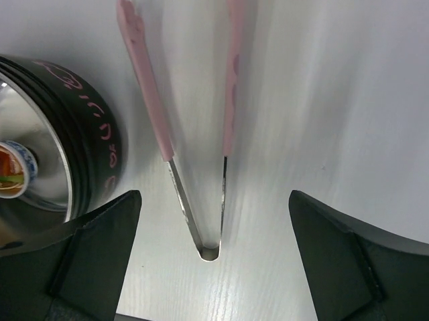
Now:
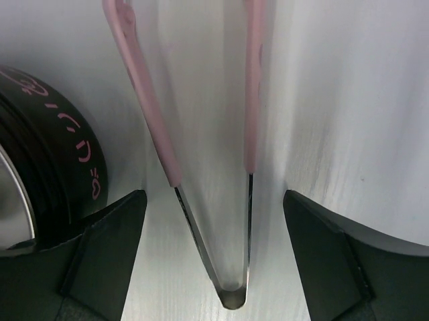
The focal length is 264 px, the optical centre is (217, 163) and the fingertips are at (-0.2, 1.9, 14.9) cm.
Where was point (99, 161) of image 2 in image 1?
[117, 138]
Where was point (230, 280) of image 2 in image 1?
[210, 240]
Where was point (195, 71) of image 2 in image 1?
[189, 72]
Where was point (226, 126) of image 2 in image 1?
[211, 117]
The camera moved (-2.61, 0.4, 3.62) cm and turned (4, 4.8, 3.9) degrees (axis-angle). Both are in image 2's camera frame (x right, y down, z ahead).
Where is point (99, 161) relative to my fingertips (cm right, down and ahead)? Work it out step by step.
In image 1: (117, 138)
Lens distortion: small
Corrected for the turn = (117, 138) rotated by (-4, -4.8, -3.9) degrees = (90, 164)
Shift in x = 90 - 99 = -9 px, too small to triangulate
Depth by eye ~ 13.2 cm
Right of the camera = (x - centre x) * depth / focal length = (99 - 217) * 13.2 / 264 = -5.9 cm
Down from the camera = (y - centre y) * depth / focal length = (161 - 163) * 13.2 / 264 = -0.1 cm
From the fingertips = (right, down, depth) - fingertips = (-5.9, -0.1, 13.2) - (-0.2, 1.9, 14.9) = (-5.7, -2.0, -1.7) cm
If I closed now, would that point be between the fingertips? no
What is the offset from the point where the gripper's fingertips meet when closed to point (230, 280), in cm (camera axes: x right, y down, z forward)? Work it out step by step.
In image 1: (210, 240)
Lens distortion: small
Corrected for the turn = (210, 240) rotated by (-4, -4.8, -3.9) degrees = (193, 262)
Shift in x = 193 - 230 = -37 px
Pixels from centre = 193 - 217 = -24 px
Depth = (focal length * move right - pixels from centre * move ahead) / shift = (264 * (-2.61) - (-24) * 3.62) / (-37) = (-689.04 - (-86.88)) / (-37) = -602.16 / (-37) = 16.3 cm
Right of the camera = (x - centre x) * depth / focal length = (230 - 217) * 16.3 / 264 = 0.8 cm
Down from the camera = (y - centre y) * depth / focal length = (280 - 163) * 16.3 / 264 = 7.2 cm
From the fingertips = (right, down, depth) - fingertips = (0.8, 7.2, 16.3) - (-0.2, 1.9, 14.9) = (1.0, 5.3, 1.4) cm
If I closed now, would that point be between the fingertips? no
